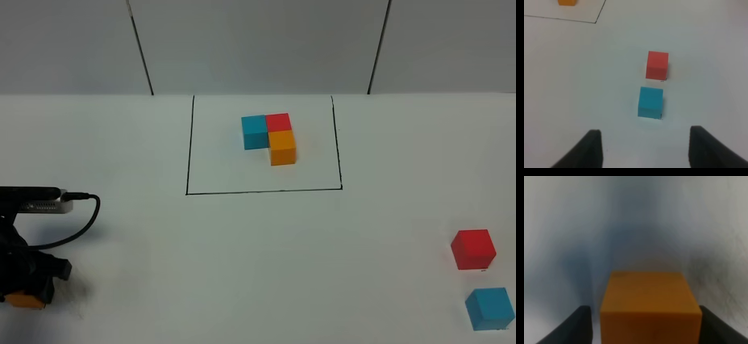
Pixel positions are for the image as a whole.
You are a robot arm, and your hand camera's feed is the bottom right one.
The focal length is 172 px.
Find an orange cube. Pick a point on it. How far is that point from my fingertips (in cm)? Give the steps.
Where the fingertips would meet: pixel (646, 314), depth ≈ 10.2 cm
Orange cube: pixel (649, 308), depth ≈ 7.8 cm
Ahead = object depth - fingertip depth = 7.8 - 10.2 = -2.4 cm
Right of the fingertips ≈ 0.0 cm
Down from the fingertips ≈ -1.1 cm
Total distance = √(ahead² + right² + down²) = √((-2.4)² + 0.0² + (-1.1)²) = 2.6 cm
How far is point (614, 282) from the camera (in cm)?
9.8
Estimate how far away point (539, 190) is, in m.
0.095
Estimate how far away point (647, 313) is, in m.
0.076
